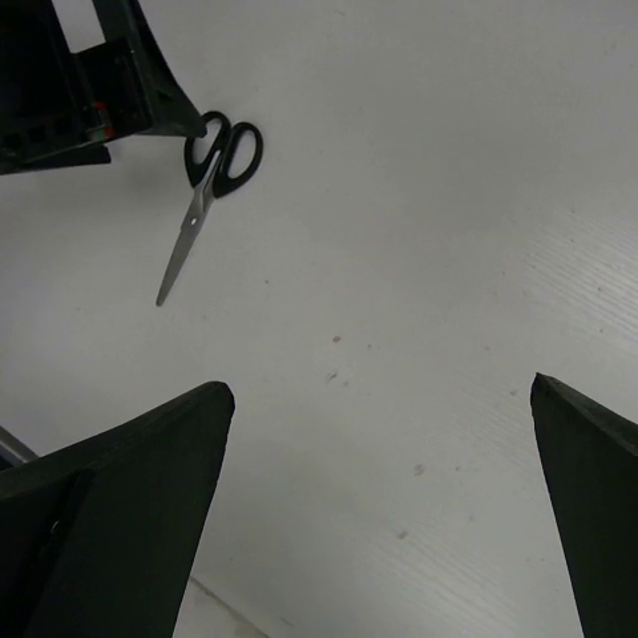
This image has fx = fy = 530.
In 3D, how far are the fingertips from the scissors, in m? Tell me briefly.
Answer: Distance from the fingertips to the scissors: 0.320m.
